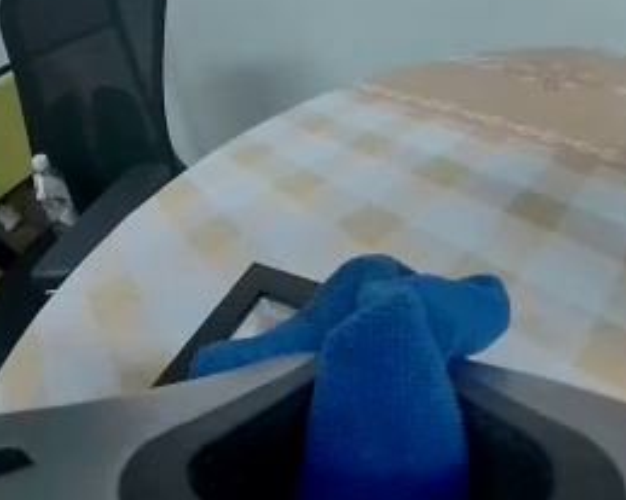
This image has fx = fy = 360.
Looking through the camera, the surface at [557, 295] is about 15 cm away.
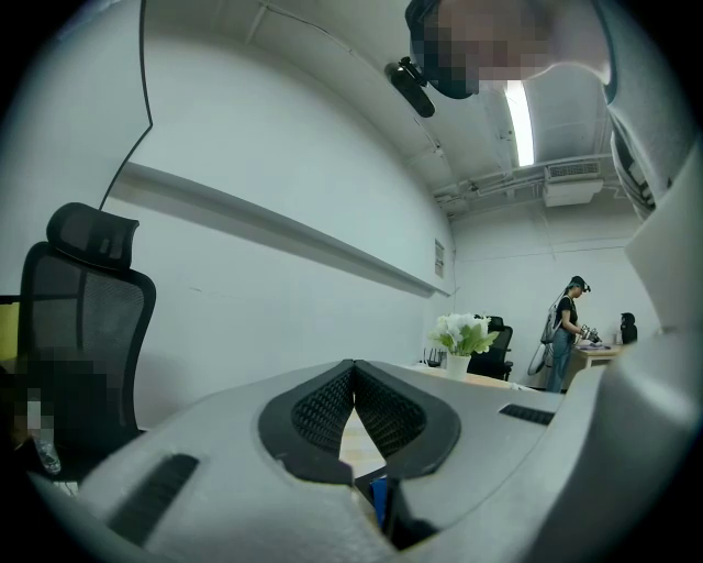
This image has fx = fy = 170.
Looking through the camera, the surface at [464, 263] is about 260 cm away.
